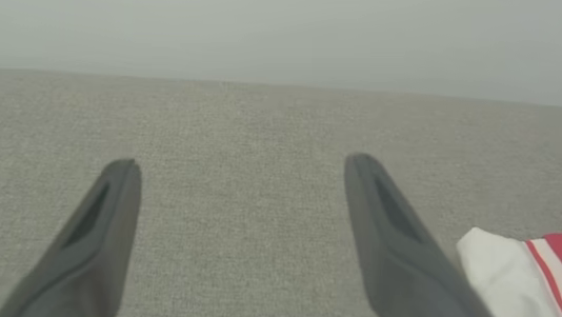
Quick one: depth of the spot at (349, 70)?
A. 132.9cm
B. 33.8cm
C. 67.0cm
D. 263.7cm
C
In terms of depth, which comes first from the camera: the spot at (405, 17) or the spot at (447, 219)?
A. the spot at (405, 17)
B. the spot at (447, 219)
B
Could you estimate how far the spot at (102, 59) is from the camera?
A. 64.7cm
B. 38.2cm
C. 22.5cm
A
